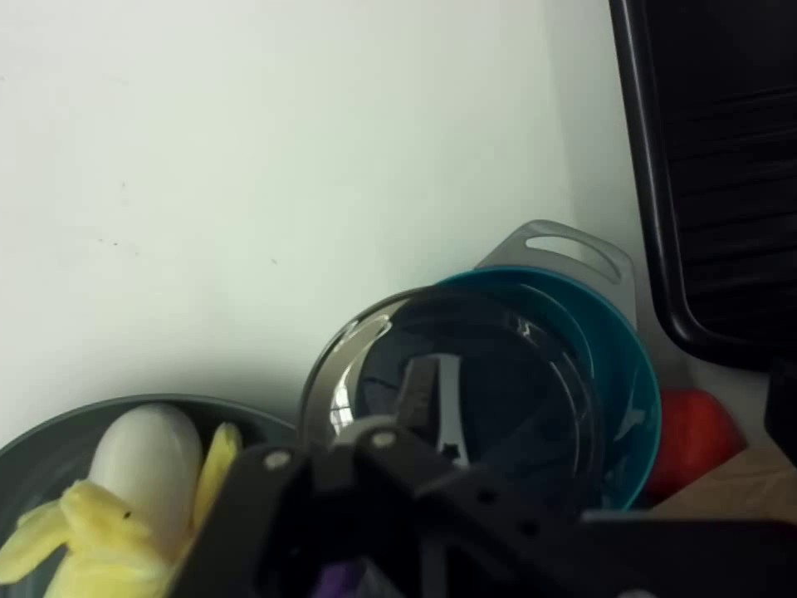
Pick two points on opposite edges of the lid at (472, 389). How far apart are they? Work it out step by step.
Real size ≈ 10.2 cm
Endpoints: (323, 353), (599, 421)
Size in the image = √((599 - 323)² + (421 - 353)²) = 284 px
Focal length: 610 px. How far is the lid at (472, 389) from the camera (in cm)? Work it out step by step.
Depth = focal length · real size / size in the image = 610 · 10.2 / 284 = 21.9 cm
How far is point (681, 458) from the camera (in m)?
0.262
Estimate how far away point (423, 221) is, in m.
0.302
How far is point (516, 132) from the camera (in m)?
0.298
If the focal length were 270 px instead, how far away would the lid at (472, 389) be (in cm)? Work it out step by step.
Depth = focal length · real size / size in the image = 270 · 10.2 / 284 = 9.7 cm
